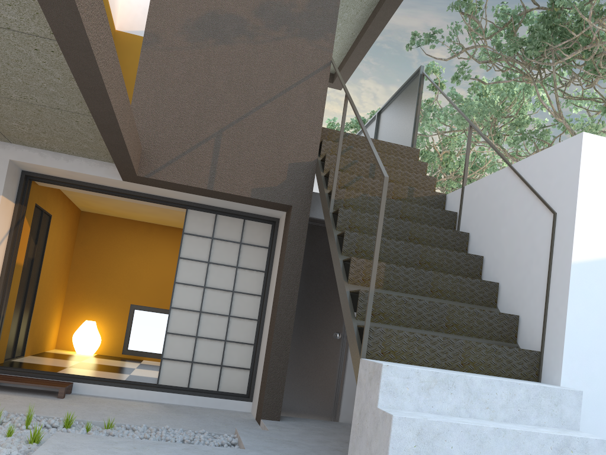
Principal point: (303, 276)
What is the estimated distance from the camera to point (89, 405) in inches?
178

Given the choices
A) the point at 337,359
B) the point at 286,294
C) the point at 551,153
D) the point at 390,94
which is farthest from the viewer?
the point at 390,94

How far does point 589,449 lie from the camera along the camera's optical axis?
8.44 ft

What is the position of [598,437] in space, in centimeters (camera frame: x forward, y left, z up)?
(262, -148, -81)

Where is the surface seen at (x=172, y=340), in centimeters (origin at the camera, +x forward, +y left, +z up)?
(534, 133, -65)

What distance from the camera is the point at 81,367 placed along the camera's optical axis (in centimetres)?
594

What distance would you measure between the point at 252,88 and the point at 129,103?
157 centimetres

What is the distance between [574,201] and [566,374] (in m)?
1.01

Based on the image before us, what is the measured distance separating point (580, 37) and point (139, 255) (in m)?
6.33

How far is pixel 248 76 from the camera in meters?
4.90

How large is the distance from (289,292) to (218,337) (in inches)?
42.6

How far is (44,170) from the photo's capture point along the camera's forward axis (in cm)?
494

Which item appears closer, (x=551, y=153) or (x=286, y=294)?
(x=551, y=153)

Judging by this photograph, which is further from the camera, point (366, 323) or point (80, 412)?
point (80, 412)

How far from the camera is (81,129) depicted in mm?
4034

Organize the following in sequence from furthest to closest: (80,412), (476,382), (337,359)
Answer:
(337,359)
(80,412)
(476,382)

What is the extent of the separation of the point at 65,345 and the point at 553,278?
6.74 m

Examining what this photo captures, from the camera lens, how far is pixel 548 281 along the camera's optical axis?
319 centimetres

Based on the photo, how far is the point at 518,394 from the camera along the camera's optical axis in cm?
273

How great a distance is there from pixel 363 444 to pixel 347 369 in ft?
8.46

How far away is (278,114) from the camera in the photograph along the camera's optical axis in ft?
16.2

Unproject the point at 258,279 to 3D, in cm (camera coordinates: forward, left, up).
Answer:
(557, 48, -3)

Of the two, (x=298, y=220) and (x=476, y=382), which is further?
(x=298, y=220)
